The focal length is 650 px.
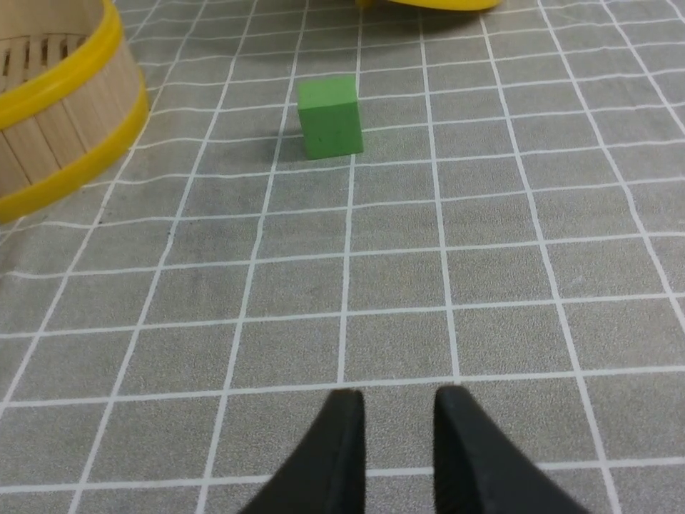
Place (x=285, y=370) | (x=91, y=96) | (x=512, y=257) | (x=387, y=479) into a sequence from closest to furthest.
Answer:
(x=387, y=479) < (x=285, y=370) < (x=512, y=257) < (x=91, y=96)

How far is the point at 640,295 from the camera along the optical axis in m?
0.293

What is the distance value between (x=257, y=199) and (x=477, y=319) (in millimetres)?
158

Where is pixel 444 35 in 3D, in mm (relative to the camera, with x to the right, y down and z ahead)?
(83, -179, 524)

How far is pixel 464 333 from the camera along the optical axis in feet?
0.950

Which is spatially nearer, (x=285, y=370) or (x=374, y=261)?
(x=285, y=370)

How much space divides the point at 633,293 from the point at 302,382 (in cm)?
15.7

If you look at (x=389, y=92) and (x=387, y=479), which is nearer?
(x=387, y=479)

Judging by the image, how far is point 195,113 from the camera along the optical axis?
475mm

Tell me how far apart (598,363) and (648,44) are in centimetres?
30.7

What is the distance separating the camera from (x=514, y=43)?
49.6 cm

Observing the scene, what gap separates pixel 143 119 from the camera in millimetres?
469

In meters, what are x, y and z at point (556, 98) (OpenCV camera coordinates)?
(0.143, -0.106, 0.430)

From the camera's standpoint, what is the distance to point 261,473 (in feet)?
0.824

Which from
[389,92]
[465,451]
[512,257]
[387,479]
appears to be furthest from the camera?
[389,92]

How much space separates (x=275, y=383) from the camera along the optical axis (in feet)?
0.927

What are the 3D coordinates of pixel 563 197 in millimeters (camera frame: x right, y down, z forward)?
(121, -33, 352)

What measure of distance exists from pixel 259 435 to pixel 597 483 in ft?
0.429

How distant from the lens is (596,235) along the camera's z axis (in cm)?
32.6

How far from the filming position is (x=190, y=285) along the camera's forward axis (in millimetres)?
337

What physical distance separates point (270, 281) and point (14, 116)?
6.93 inches

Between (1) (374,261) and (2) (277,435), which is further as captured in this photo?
(1) (374,261)

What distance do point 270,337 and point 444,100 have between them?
0.230m
